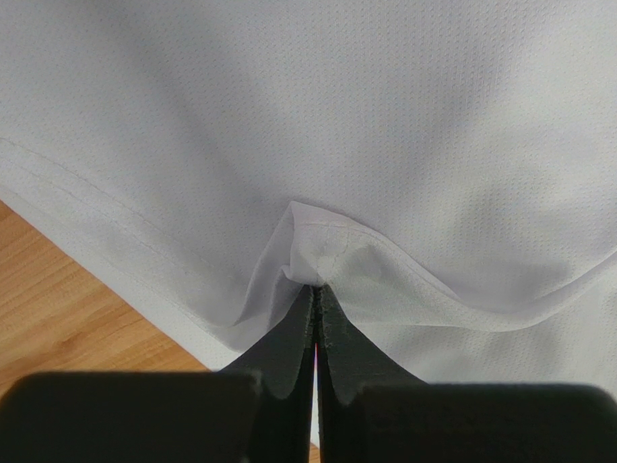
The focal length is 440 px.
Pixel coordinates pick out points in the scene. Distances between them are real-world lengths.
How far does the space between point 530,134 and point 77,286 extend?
0.153 m

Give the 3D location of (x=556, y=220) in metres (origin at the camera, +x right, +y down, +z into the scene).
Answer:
(0.075, -0.003, 0.130)

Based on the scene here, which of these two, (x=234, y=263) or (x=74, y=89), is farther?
(x=234, y=263)

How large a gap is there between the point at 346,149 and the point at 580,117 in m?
0.064

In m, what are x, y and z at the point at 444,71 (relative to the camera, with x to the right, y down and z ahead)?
(0.035, -0.041, 0.111)

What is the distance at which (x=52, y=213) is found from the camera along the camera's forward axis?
0.134 meters

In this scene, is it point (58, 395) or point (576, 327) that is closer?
point (58, 395)

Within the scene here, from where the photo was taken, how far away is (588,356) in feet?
0.512

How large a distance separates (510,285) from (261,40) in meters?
0.108

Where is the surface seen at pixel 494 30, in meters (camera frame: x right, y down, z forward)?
(0.045, -0.048, 0.104)

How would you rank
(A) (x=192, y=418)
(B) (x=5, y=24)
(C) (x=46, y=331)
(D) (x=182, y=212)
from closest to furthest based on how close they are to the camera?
(A) (x=192, y=418)
(B) (x=5, y=24)
(D) (x=182, y=212)
(C) (x=46, y=331)

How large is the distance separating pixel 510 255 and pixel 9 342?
0.186m

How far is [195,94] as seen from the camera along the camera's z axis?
117 millimetres

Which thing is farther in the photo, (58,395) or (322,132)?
(322,132)

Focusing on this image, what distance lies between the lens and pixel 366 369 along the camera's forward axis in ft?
0.256

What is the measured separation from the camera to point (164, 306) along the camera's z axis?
15.7 centimetres

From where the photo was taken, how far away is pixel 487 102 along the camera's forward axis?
11.3 cm

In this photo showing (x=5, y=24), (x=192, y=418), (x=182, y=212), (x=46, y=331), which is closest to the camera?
(x=192, y=418)

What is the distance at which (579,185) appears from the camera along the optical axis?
0.125 m

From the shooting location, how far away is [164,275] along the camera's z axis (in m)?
0.147

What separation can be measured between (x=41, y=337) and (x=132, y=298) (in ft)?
0.147

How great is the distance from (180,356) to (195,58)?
114mm

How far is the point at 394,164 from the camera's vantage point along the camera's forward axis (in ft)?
0.410
